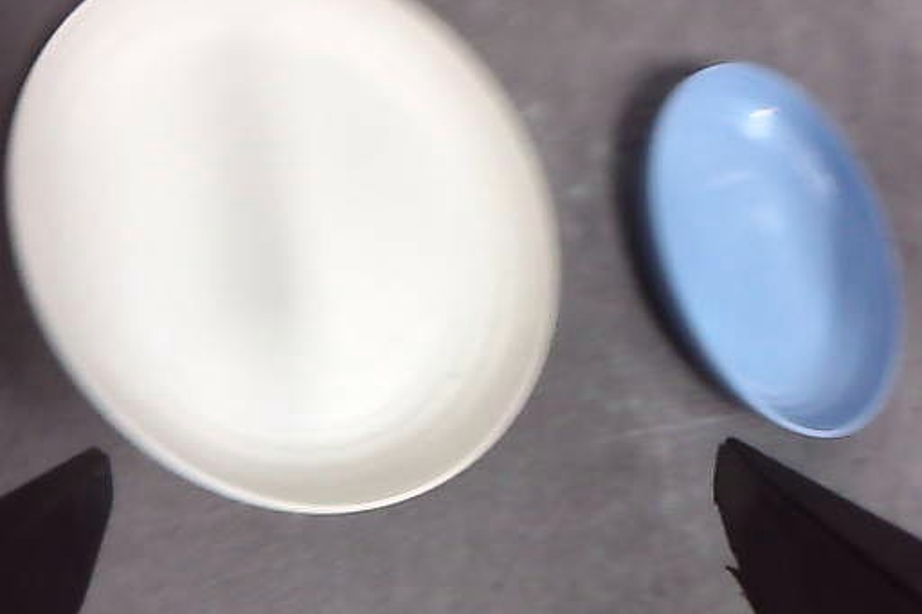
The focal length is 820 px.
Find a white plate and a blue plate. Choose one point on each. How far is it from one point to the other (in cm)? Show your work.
White plate: at (281, 206), depth ≈ 30.0 cm
Blue plate: at (766, 216), depth ≈ 45.9 cm
Offset in the image plane ≈ 24.5 cm
Depth offset = 45.9 − 30.0 = 15.9 cm
Straight-line distance = √(offset in the image plane² + depth offset²) = √(24.5² + 15.9²) = 29.2 cm
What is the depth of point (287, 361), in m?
0.286
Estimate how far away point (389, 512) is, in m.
0.295
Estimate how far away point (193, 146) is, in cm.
28.7
